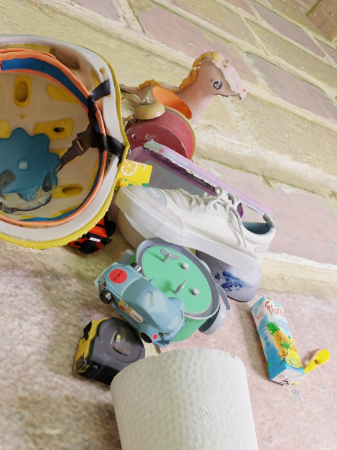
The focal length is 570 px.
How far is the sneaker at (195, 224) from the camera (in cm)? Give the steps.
Edges: (118, 191), (270, 244)
True size across the line of sight ≈ 21.1 cm
Apparent size = √((270 - 118)² + (244 - 191)²) = 161 px
Distance = focal length × true size / apparent size = 570 × 21.1 / 161 = 74.7 cm
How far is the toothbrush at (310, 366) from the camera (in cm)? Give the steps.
Edges: (293, 384), (328, 350)
True size across the line of sight ≈ 7.1 cm
Apparent size = √((328 - 293)² + (384 - 350)²) = 49 px
Distance = focal length × true size / apparent size = 570 × 7.1 / 49 = 82.6 cm
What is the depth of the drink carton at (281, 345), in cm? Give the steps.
Edges: (263, 296), (290, 384)
True size across the line of sight ≈ 12.8 cm
Apparent size = √((290 - 263)² + (384 - 296)²) = 92 px
Distance = focal length × true size / apparent size = 570 × 12.8 / 92 = 79.3 cm
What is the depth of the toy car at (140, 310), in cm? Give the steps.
Edges: (101, 274), (178, 333)
True size across the line of sight ≈ 10.5 cm
Apparent size = √((178 - 101)² + (333 - 274)²) = 97 px
Distance = focal length × true size / apparent size = 570 × 10.5 / 97 = 61.7 cm
